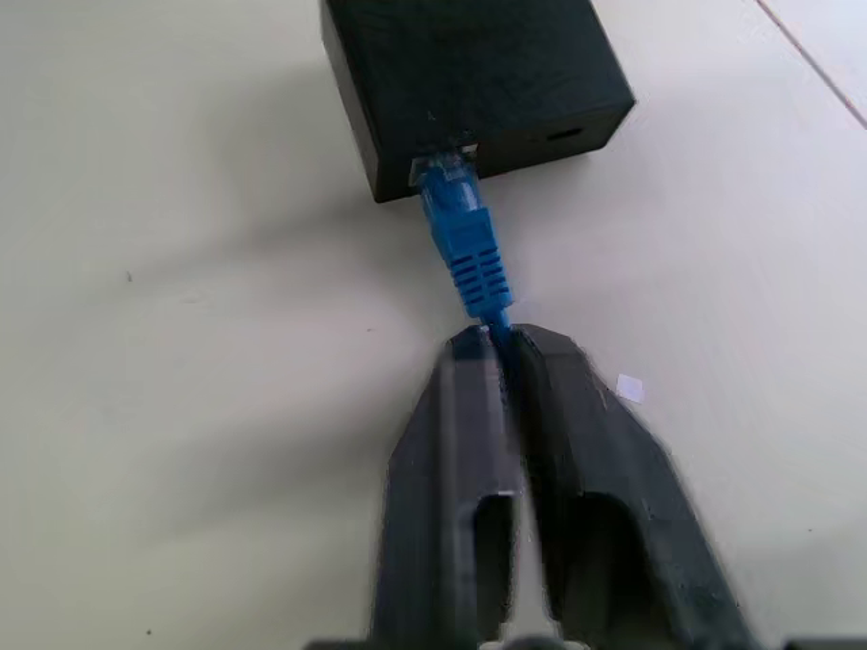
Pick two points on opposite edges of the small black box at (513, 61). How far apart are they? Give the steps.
Physical span ≈ 5.3 cm
Edge pixels: (343, 103), (607, 39)
Span in the image = √((607 − 343)² + (103 − 39)²) = 272 px
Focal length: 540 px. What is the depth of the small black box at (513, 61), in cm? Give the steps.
Distance from the camera = focal length × physical span ÷ span in the image = 540 × 5.3 ÷ 272 = 10.5 cm
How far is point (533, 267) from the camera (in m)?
0.110
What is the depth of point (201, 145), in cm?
11.4
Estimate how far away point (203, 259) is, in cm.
10.8
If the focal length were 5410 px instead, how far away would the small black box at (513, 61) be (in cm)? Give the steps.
Distance from the camera = focal length × physical span ÷ span in the image = 5410 × 5.3 ÷ 272 = 105.4 cm
